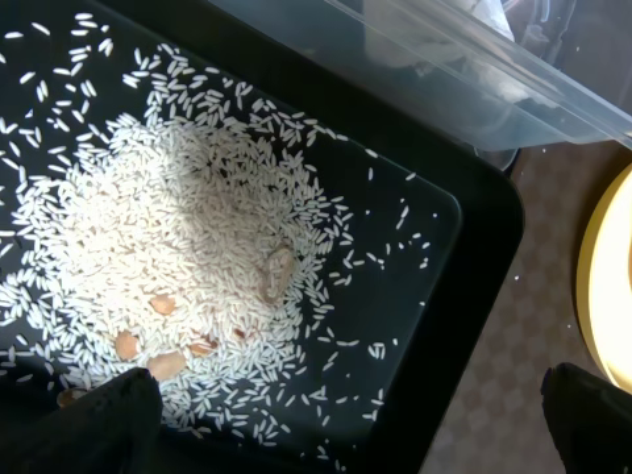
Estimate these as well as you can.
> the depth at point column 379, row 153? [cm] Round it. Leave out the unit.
22
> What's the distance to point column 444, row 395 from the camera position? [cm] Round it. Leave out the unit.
21
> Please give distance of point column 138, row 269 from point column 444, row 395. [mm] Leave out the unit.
159
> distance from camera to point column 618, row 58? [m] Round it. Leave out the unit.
0.17
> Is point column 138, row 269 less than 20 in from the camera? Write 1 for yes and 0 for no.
1
